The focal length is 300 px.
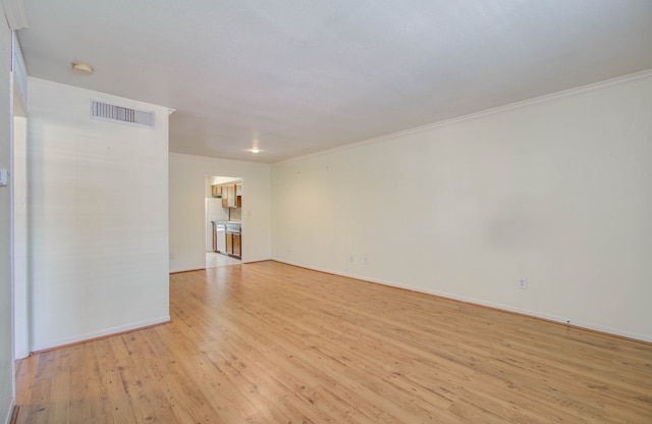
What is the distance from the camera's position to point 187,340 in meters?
2.91

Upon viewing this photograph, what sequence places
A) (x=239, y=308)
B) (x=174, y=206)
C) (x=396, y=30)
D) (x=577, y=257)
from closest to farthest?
(x=396, y=30), (x=577, y=257), (x=239, y=308), (x=174, y=206)

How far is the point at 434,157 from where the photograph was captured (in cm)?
429

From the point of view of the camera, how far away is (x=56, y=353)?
2.67 metres

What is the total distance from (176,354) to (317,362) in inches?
50.0

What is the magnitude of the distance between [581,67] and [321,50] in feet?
7.53

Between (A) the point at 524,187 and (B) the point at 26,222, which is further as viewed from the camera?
(A) the point at 524,187

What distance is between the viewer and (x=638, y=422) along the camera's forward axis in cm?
175

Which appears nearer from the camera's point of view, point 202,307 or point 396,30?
point 396,30

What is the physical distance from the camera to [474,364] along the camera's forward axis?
2.41 meters

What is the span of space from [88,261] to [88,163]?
0.96 m

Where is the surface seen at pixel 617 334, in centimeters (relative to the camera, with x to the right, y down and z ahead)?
(282, 119, 286)

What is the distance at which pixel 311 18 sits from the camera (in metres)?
1.87

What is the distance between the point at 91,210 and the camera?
9.67 ft

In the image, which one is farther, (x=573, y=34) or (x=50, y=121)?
(x=50, y=121)

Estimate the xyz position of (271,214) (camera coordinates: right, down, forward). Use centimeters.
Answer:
(-140, 7, 760)

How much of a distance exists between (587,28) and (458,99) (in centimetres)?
131

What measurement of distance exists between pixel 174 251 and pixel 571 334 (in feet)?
21.0

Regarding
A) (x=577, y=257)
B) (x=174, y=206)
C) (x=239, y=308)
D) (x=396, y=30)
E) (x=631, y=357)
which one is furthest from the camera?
(x=174, y=206)

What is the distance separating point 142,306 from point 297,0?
10.8ft

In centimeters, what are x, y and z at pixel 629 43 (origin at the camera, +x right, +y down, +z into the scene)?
(227, -126, 222)

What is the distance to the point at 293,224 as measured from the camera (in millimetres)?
6902

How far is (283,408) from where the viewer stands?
6.23ft
